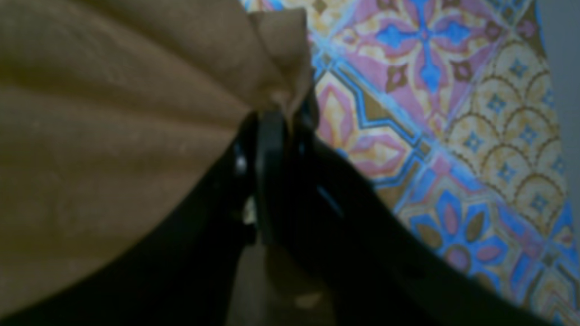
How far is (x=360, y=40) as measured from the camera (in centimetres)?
16.5

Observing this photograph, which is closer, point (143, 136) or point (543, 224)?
point (143, 136)

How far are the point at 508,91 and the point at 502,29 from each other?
0.038 metres

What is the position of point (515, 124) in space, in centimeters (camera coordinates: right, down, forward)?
(13.4, -2.3, 18.6)

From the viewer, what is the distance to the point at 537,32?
0.640 ft

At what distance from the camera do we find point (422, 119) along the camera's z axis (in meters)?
0.171

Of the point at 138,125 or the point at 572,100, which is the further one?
the point at 572,100

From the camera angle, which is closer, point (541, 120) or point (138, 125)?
point (138, 125)

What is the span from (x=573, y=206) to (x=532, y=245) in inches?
1.59

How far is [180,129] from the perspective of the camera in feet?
0.440

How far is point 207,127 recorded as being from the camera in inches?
5.28

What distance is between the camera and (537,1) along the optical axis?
197mm

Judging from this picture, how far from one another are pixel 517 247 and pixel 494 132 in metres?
0.068

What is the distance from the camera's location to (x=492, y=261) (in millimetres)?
176

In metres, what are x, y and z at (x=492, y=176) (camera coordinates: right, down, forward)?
(0.116, 0.008, 0.180)

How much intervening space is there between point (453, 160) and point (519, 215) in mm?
54

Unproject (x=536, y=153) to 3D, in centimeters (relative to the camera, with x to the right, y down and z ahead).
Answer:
(14.8, -0.6, 18.8)

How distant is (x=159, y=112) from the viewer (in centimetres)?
13.3

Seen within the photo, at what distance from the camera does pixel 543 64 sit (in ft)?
0.638

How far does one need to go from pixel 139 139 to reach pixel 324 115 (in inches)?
3.49

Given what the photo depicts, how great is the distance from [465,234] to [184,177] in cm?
15.2
